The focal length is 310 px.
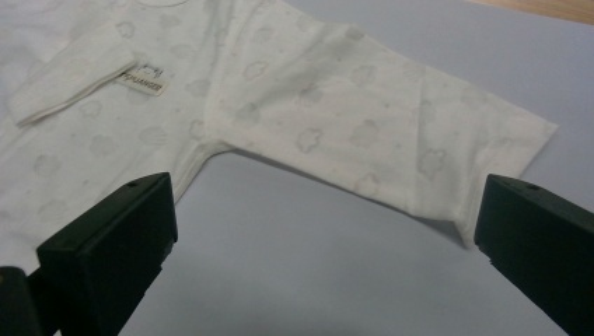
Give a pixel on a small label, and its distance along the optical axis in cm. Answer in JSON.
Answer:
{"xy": [144, 83], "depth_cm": 20.6}

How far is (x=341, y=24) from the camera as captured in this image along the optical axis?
0.210m

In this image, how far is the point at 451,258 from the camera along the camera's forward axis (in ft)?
0.490

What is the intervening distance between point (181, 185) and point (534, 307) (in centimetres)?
18.6

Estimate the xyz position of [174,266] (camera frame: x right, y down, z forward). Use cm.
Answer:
(-6.4, 5.2, 16.0)

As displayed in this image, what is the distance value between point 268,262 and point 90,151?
13.4 centimetres

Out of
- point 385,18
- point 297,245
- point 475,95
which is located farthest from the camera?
point 385,18

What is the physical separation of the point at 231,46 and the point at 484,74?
0.166 meters

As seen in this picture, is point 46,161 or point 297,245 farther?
point 46,161

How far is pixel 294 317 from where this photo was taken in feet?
0.479

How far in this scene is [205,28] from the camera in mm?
220

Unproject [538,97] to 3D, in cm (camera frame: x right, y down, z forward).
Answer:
(14.3, -4.1, 17.8)

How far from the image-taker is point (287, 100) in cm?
19.3

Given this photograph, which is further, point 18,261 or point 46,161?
point 46,161

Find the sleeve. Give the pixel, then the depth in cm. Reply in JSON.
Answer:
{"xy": [392, 132], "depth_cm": 17.7}

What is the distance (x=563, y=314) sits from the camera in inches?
2.61

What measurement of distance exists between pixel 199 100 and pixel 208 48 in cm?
4.3

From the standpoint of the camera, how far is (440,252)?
15.1 cm

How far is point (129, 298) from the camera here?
0.223 ft
